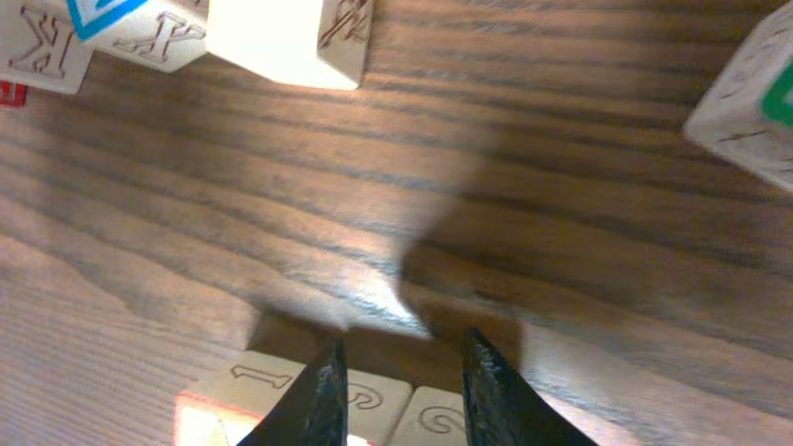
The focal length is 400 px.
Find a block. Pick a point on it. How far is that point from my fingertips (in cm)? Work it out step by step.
Where the fingertips would meet: at (391, 368), depth ≈ 9.5 cm
Block: at (295, 39), depth ≈ 9.0 cm
Forward = object depth − fingertip depth = 9.0 − 9.5 = -0.5 cm
Right of the fingertips ≈ -2.2 cm
Down from the fingertips ≈ -7.6 cm
Straight-line distance = √(forward² + right² + down²) = √((-0.5)² + (-2.2)² + (-7.6)²) = 7.9 cm
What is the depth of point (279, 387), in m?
0.11
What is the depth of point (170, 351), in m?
0.15
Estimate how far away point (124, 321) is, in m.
0.15
